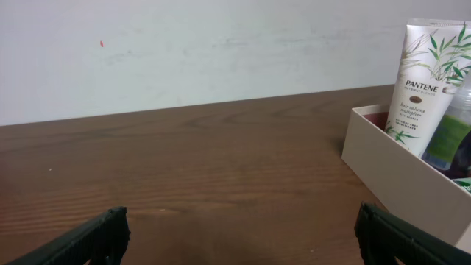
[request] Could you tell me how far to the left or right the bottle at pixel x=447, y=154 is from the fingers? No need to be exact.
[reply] Best guess: 29 centimetres right.
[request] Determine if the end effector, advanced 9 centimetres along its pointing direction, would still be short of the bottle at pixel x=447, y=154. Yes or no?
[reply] Yes.
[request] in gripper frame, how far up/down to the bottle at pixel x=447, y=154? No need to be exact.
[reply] Move the gripper 10 centimetres down.
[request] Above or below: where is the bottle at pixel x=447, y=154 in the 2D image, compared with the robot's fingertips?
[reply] In the 2D image, the bottle at pixel x=447, y=154 is above the robot's fingertips.
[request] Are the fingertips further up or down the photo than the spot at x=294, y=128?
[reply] The fingertips are further down in the photo.
